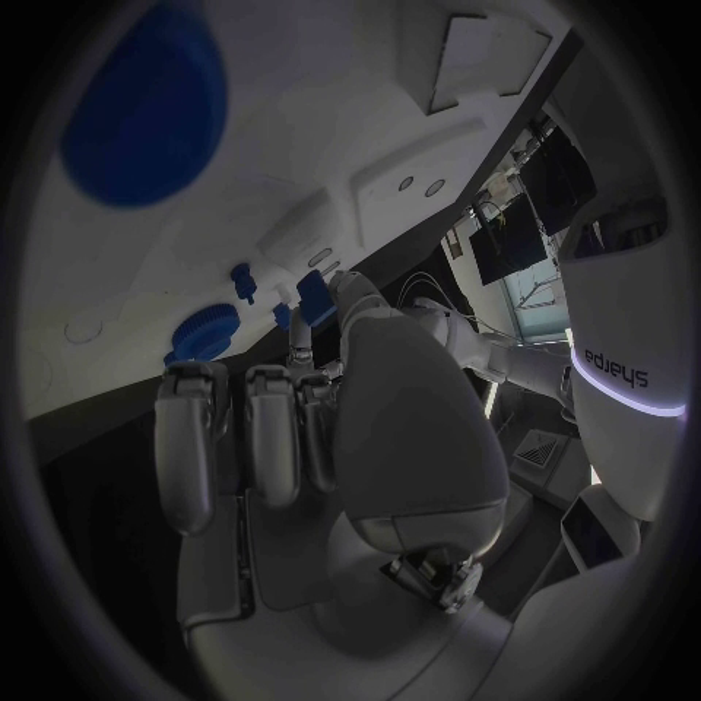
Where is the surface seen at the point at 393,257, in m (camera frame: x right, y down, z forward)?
(0.095, -0.149, 0.370)

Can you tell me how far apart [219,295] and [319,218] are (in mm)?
85

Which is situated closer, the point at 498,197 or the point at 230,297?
the point at 230,297

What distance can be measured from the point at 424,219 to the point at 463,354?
28.3cm

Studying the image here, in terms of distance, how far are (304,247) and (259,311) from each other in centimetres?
10.2

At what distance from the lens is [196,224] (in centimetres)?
6.5

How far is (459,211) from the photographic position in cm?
29.7

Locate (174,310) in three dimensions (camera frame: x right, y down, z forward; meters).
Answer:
(-0.112, -0.021, 0.098)

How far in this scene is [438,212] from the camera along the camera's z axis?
25.2 centimetres

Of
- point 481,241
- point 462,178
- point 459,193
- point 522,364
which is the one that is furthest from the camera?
point 481,241

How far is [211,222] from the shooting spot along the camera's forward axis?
0.070 metres

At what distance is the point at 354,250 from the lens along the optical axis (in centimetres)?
21.0

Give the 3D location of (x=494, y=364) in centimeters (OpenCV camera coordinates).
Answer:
(41.0, 3.1, 45.3)

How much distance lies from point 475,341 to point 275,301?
45.9cm

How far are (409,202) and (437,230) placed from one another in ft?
0.792

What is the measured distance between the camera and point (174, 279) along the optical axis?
3.14 inches

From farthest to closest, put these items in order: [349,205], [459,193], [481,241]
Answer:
[481,241], [459,193], [349,205]

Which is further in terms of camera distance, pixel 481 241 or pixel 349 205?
pixel 481 241

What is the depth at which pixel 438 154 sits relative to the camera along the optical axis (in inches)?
4.08

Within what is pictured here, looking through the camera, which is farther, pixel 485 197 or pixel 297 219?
pixel 485 197

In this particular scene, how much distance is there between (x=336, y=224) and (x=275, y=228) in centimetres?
4.7

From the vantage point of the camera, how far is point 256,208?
0.083m

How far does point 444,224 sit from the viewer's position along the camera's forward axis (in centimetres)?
33.5
